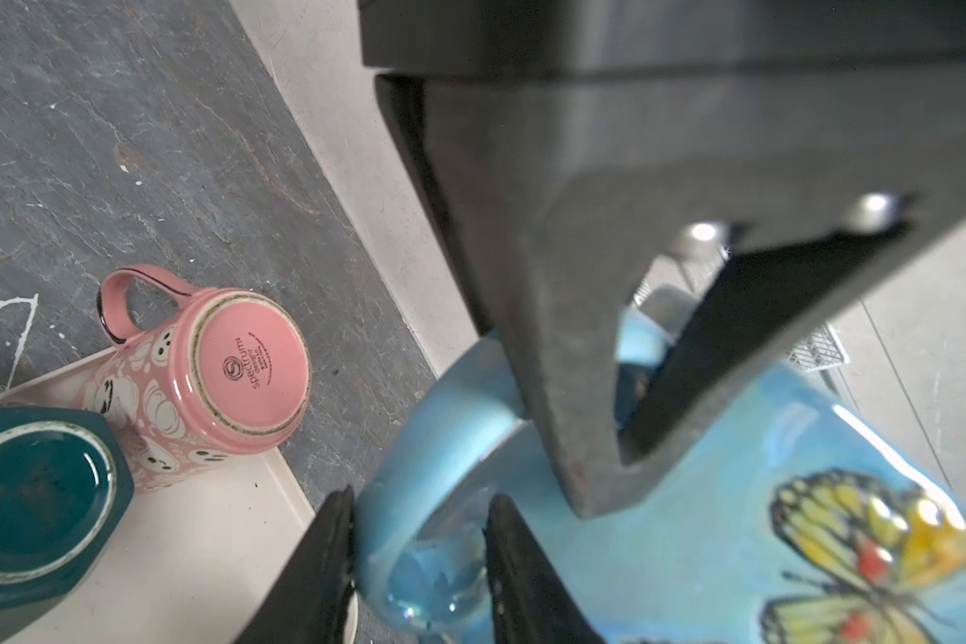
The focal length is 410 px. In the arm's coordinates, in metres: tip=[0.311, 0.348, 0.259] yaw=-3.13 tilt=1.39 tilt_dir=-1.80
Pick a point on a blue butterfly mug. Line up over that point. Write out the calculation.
Blue butterfly mug: pixel (793, 538)
Where the gripper would land: (417, 511)
Gap right in the picture ≈ 0.027 m
Gap up in the picture ≈ -0.010 m
Picture right, in the arm's axes = (cos(yaw), sin(yaw)) = (cos(-3.13), sin(-3.13)) = (-1.000, -0.012)
Picture up, in the arm's axes = (-sin(yaw), cos(yaw)) = (0.012, -1.000)
Move = gap right × picture right + gap up × picture up = 0.027 × (-1.000, -0.012) + (-0.010) × (0.012, -1.000) = (-0.027, 0.010) m
Goal = tip + move = (0.311, 0.348) + (-0.027, 0.010) = (0.284, 0.358) m
Distance to move = √((-0.027)² + 0.010²) = 0.029 m
Lined up to begin with (within 0.02 m)? 0.029 ≥ 0.02, so no
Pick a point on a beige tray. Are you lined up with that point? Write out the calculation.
Beige tray: pixel (200, 545)
Where the gripper would land: (417, 511)
Gap right in the picture ≈ 0.077 m (measured in the arm's xy plane; from this camera angle, the point appears left of the landing spot)
Gap up in the picture ≈ 0.050 m (measured in the arm's xy plane; from this camera angle, the point appears below the landing spot)
Picture right, in the arm's axes = (cos(yaw), sin(yaw)) = (cos(-3.13), sin(-3.13)) = (-1.000, -0.012)
Picture up, in the arm's axes = (-sin(yaw), cos(yaw)) = (0.012, -1.000)
Move = gap right × picture right + gap up × picture up = 0.077 × (-1.000, -0.012) + 0.050 × (0.012, -1.000) = (-0.076, -0.051) m
Goal = tip + move = (0.311, 0.348) + (-0.076, -0.051) = (0.235, 0.297) m
Distance to move = √((-0.076)² + (-0.051)²) = 0.092 m
Lined up (within 0.02 m)? 0.092 ≥ 0.02, so no
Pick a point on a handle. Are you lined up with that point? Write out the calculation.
Handle: pixel (119, 325)
Where the gripper would land: (417, 511)
Gap right in the picture ≈ -0.034 m
Gap up in the picture ≈ 0.141 m
Picture right, in the arm's axes = (cos(yaw), sin(yaw)) = (cos(-3.13), sin(-3.13)) = (-1.000, -0.012)
Picture up, in the arm's axes = (-sin(yaw), cos(yaw)) = (0.012, -1.000)
Move = gap right × picture right + gap up × picture up = -0.034 × (-1.000, -0.012) + 0.141 × (0.012, -1.000) = (0.036, -0.141) m
Goal = tip + move = (0.311, 0.348) + (0.036, -0.141) = (0.347, 0.207) m
Distance to move = √(0.036² + (-0.141)²) = 0.146 m
Lined up (within 0.02 m)? 0.146 ≥ 0.02, so no
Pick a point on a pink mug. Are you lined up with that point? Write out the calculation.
Pink mug: pixel (200, 389)
Where the gripper would land: (417, 511)
Gap right in the picture ≈ -0.007 m
Gap up in the picture ≈ 0.074 m
Picture right, in the arm's axes = (cos(yaw), sin(yaw)) = (cos(-3.13), sin(-3.13)) = (-1.000, -0.012)
Picture up, in the arm's axes = (-sin(yaw), cos(yaw)) = (0.012, -1.000)
Move = gap right × picture right + gap up × picture up = -0.007 × (-1.000, -0.012) + 0.074 × (0.012, -1.000) = (0.008, -0.074) m
Goal = tip + move = (0.311, 0.348) + (0.008, -0.074) = (0.319, 0.274) m
Distance to move = √(0.008² + (-0.074)²) = 0.074 m
Lined up (within 0.02 m)? 0.074 ≥ 0.02, so no
